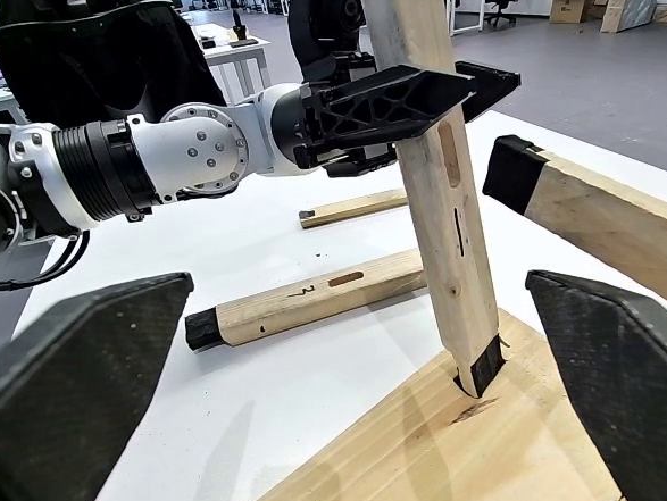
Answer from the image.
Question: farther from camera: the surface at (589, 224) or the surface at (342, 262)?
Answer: My answer is the surface at (342, 262).

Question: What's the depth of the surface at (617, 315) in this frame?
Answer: 0.06 m, roughly.

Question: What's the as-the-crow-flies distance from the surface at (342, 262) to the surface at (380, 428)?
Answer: The distance is about 0.18 m.

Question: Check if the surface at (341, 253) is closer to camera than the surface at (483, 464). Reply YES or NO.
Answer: NO

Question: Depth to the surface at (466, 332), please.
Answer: It's about 0.17 m away.

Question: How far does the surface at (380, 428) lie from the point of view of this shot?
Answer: It's roughly 0.18 m from the lens.

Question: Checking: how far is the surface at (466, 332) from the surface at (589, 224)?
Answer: Best guess: 0.08 m.

